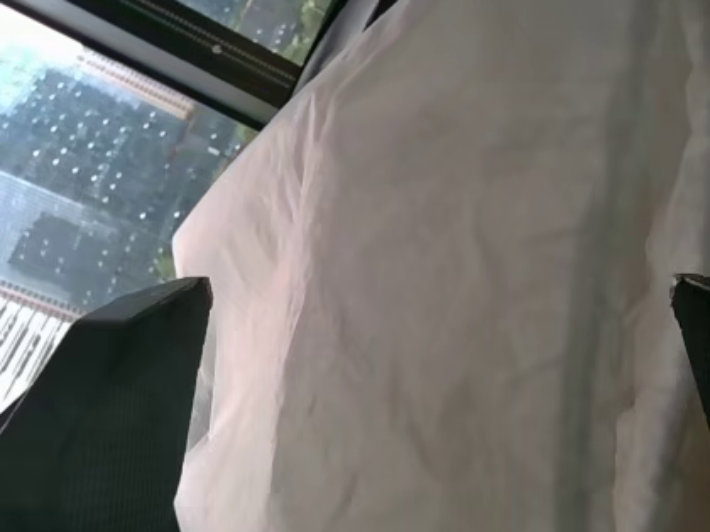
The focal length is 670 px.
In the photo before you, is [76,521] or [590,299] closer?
[76,521]

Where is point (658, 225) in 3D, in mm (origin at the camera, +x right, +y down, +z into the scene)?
(51, -7, 110)

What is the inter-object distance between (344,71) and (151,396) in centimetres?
11.0

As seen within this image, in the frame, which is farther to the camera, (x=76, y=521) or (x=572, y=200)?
(x=572, y=200)

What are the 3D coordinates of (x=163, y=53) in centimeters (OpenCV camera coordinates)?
(-23.3, -25.9, 81.0)

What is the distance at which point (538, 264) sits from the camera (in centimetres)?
11.4

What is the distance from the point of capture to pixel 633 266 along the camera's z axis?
0.109 metres

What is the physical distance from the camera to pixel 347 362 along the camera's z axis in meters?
0.132

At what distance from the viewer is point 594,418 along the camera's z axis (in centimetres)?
9.9

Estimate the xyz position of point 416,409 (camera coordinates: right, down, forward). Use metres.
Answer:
(0.010, 0.024, 0.112)

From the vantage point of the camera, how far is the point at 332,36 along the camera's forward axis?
49.5 cm

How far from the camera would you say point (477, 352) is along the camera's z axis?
11.2 centimetres

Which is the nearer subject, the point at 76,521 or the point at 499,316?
the point at 76,521

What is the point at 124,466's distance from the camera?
72 millimetres

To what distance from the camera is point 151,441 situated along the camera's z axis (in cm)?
7.9

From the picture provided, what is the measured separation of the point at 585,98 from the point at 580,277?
3.6cm

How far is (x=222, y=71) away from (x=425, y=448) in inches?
30.81

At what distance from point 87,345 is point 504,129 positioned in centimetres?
8.9

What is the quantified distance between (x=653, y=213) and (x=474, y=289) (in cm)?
3.3

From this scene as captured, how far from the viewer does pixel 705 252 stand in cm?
10.2
